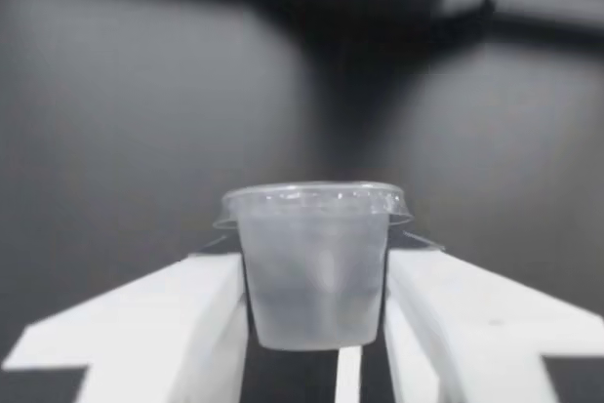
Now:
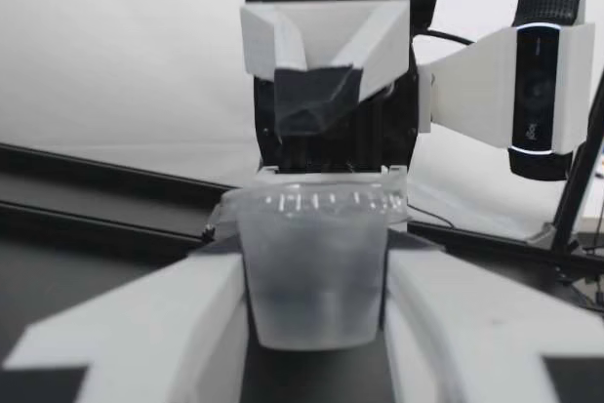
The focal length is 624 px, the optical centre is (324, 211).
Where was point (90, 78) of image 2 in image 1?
out of view
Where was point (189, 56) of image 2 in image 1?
out of view
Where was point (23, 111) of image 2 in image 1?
out of view
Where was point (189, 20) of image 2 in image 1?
out of view
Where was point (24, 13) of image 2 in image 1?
out of view
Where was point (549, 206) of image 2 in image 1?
out of view
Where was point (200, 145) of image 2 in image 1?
out of view
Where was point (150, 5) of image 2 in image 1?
out of view
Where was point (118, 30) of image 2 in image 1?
out of view
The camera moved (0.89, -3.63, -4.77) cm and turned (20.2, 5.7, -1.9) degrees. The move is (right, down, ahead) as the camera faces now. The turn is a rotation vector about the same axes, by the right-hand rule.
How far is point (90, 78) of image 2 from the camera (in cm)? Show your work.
In image 1: out of view, so can't triangulate
Depth by eye ~ 78.9 cm
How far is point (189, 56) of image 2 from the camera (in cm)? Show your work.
In image 1: out of view, so can't triangulate
Depth by eye ~ 80.2 cm
